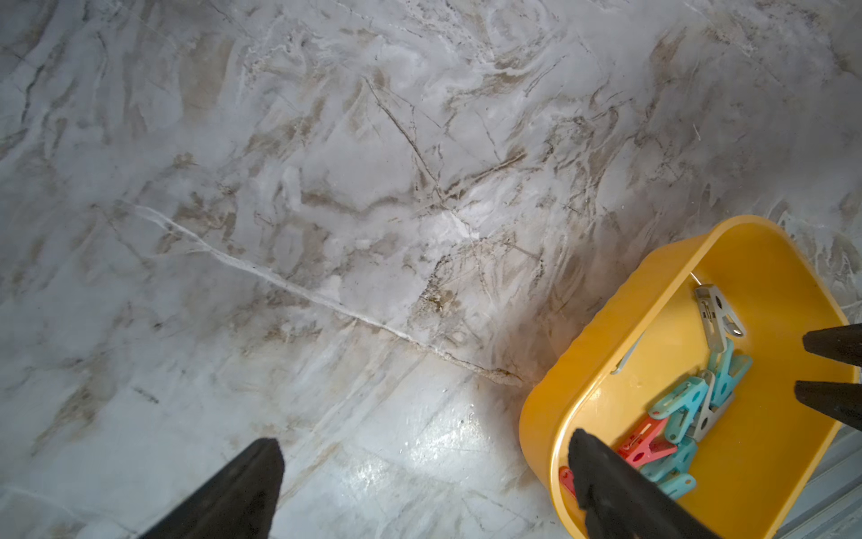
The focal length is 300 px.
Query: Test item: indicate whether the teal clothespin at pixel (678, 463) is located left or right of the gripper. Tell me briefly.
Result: To reach the teal clothespin at pixel (678, 463), the hand has to go right.
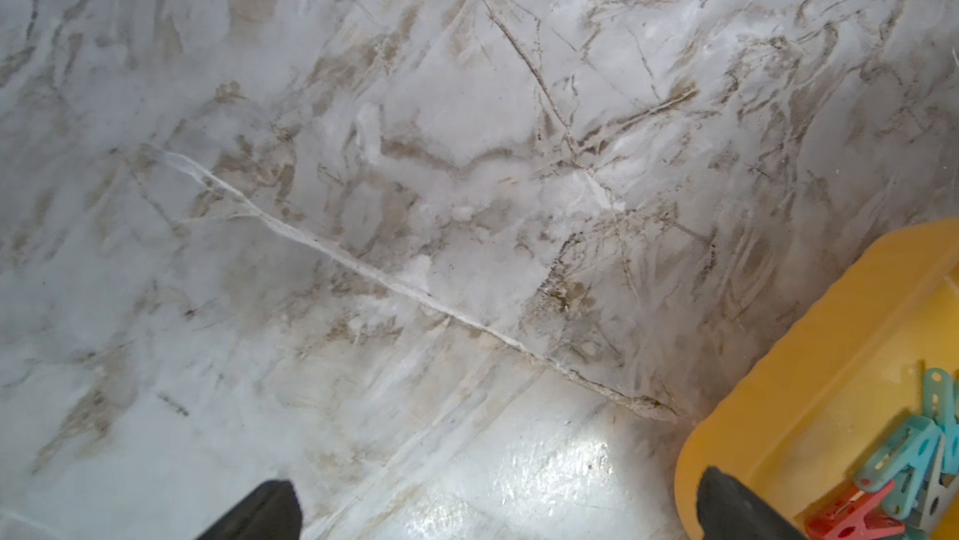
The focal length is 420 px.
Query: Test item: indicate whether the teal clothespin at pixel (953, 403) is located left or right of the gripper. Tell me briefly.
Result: To reach the teal clothespin at pixel (953, 403), the hand has to go right.
